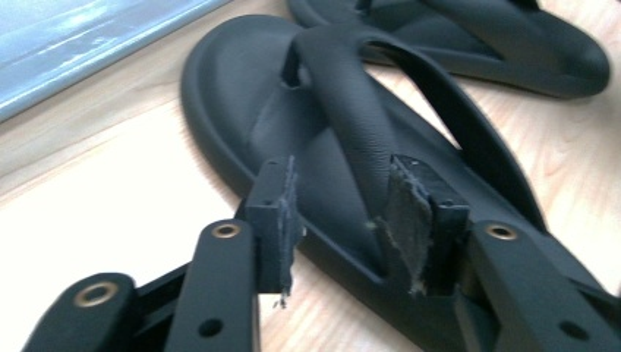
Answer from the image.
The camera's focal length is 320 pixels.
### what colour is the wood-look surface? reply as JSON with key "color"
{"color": "light tan"}

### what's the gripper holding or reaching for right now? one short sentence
The jaws are open over a flip-flop, with no clear grip on it yet.

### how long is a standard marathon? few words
About 42.2 km

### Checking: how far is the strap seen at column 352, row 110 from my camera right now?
136 mm.

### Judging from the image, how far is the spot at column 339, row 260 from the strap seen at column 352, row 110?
65 mm.

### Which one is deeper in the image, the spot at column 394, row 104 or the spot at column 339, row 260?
The spot at column 394, row 104.

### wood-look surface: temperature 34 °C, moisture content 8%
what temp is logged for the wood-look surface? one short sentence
The wood-look surface is logged at 34 °C.

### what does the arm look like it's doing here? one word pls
Grasping

